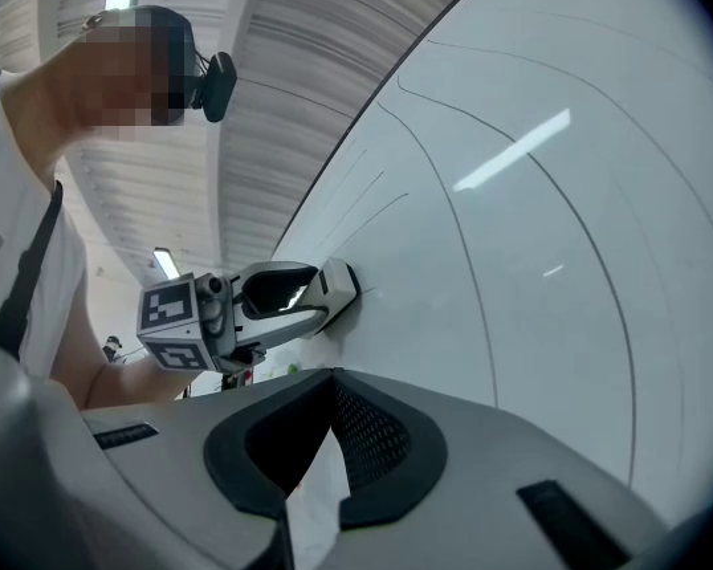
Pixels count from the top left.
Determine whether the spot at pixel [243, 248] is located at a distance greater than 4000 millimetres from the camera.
No.
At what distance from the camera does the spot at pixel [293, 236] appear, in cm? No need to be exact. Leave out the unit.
54
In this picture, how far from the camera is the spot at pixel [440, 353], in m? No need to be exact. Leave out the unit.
0.14
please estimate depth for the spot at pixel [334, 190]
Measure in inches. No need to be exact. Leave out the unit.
15
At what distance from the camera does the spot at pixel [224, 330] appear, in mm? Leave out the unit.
179
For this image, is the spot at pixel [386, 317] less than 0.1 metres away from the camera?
No.
